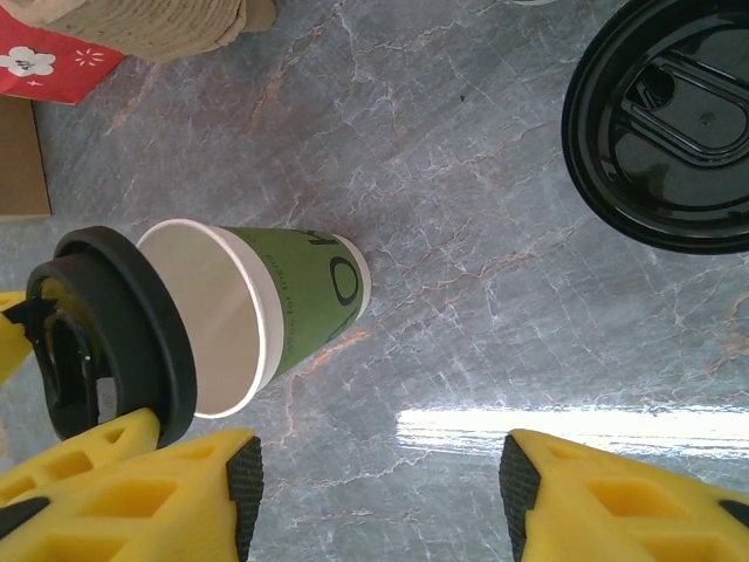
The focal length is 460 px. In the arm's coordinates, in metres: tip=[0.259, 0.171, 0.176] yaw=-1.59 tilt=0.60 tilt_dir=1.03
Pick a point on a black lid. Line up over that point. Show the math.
Black lid: pixel (105, 322)
Going straight down, the gripper lands at: (544, 301)
Error right in the picture ≈ -0.101 m
Error up in the picture ≈ 0.012 m, ignoring height (the point only appears below the landing spot because of the viewpoint)
Picture right, in the arm's axes = (cos(yaw), sin(yaw)) = (cos(-1.59), sin(-1.59)) = (-0.019, -1.000)
Picture up, in the arm's axes = (-sin(yaw), cos(yaw)) = (1.000, -0.019)
Move = error right × picture right + error up × picture up = -0.101 × (-0.019, -1.000) + 0.012 × (1.000, -0.019) = (0.014, 0.101) m
Target = tip + move = (0.259, 0.171) + (0.014, 0.101) = (0.273, 0.272) m
Length of the move = √(0.014² + 0.101²) = 0.102 m
Lined up before the move (within 0.02 m)? 0.102 ≥ 0.02, so no
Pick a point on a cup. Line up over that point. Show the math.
Cup: pixel (263, 295)
Going straight down, the gripper lands at: (544, 301)
Error right in the picture ≈ -0.086 m
Error up in the picture ≈ 0.013 m
Picture right, in the arm's axes = (cos(yaw), sin(yaw)) = (cos(-1.59), sin(-1.59)) = (-0.019, -1.000)
Picture up, in the arm's axes = (-sin(yaw), cos(yaw)) = (1.000, -0.019)
Move = error right × picture right + error up × picture up = -0.086 × (-0.019, -1.000) + 0.013 × (1.000, -0.019) = (0.015, 0.086) m
Target = tip + move = (0.259, 0.171) + (0.015, 0.086) = (0.274, 0.257) m
Length of the move = √(0.015² + 0.086²) = 0.087 m
Lined up before the move (within 0.02 m)? 0.087 ≥ 0.02, so no
